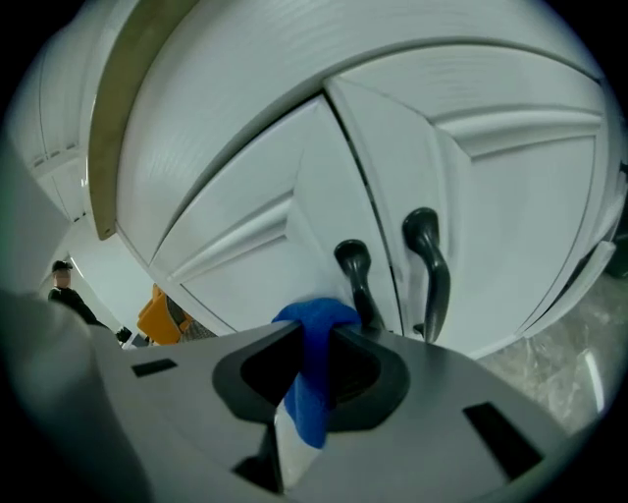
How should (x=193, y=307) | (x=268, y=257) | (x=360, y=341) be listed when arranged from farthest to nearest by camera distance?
1. (x=193, y=307)
2. (x=268, y=257)
3. (x=360, y=341)

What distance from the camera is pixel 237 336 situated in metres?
0.070

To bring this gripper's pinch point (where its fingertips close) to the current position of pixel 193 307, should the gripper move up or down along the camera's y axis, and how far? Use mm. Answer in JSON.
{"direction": "down", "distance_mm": 41}

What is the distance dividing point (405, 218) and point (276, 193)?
0.064 meters

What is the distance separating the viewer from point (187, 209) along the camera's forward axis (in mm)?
81

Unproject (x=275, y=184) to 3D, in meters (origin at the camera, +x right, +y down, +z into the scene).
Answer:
(-0.019, -0.030, 0.065)

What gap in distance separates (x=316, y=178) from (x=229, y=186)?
0.047 m

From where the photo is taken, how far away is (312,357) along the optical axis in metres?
0.095

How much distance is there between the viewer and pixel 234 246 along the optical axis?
0.309ft

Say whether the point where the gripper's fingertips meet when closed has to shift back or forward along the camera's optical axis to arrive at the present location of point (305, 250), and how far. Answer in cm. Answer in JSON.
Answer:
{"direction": "back", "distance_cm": 2.0}

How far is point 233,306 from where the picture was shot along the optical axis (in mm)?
155

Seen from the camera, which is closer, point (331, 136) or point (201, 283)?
point (331, 136)

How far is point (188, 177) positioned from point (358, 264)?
0.111 m

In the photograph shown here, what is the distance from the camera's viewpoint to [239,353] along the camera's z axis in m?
0.055

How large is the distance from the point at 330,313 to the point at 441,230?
0.087m

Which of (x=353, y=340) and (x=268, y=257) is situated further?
(x=268, y=257)

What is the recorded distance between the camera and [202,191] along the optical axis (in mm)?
72

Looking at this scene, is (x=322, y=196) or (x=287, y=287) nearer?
(x=322, y=196)

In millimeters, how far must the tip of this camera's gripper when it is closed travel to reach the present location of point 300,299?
18

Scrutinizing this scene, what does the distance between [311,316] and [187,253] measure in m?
0.122

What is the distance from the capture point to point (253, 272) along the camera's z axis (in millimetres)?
109

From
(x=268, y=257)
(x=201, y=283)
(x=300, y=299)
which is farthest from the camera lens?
(x=201, y=283)

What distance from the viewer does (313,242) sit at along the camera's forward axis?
8.2 centimetres

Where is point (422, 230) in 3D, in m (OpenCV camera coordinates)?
(0.050, -0.009, 0.060)

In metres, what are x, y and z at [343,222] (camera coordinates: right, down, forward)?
(0.014, -0.013, 0.072)

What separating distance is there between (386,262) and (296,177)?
0.066 metres

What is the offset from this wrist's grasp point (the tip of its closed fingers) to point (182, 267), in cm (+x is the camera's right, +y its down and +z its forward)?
(-13.7, -3.3, 2.1)
